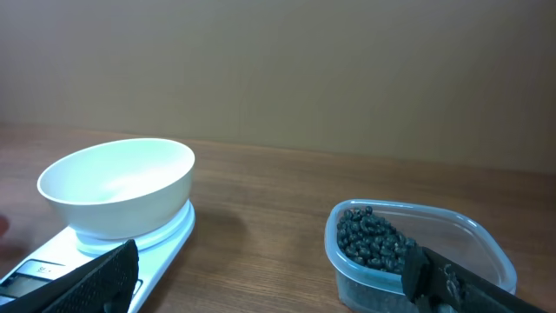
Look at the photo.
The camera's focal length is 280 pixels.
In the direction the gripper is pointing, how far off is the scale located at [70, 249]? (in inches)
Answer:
That'd be 6.7 in.
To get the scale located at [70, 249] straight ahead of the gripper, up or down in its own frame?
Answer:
Move the gripper down.
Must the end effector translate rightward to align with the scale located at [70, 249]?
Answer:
No
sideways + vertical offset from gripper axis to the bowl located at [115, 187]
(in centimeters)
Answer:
Shift 22.5 cm left and 13.1 cm down.
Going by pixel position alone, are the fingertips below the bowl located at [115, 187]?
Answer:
Yes.
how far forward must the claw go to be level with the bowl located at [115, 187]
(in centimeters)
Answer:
Something like 26.4 cm.
